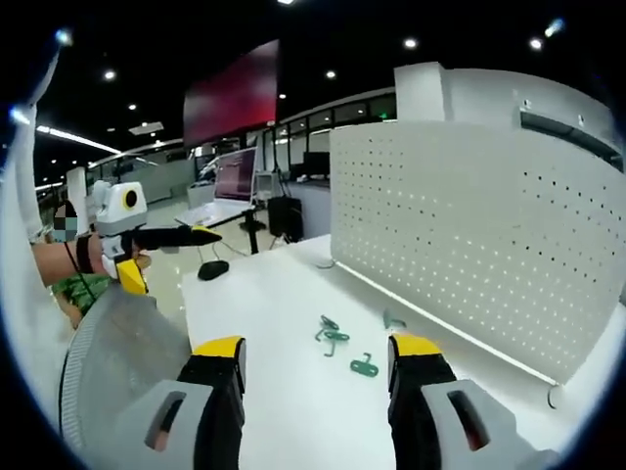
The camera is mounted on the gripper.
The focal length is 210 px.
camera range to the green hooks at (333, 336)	34 centimeters.
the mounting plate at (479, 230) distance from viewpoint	25 centimeters.
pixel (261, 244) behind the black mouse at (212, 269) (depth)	227 centimeters.
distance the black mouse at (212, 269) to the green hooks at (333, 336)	38 centimeters.
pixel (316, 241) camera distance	76 centimeters.
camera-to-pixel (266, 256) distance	65 centimeters.
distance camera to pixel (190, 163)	484 centimeters.
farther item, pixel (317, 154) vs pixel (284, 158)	Pixel (284, 158).
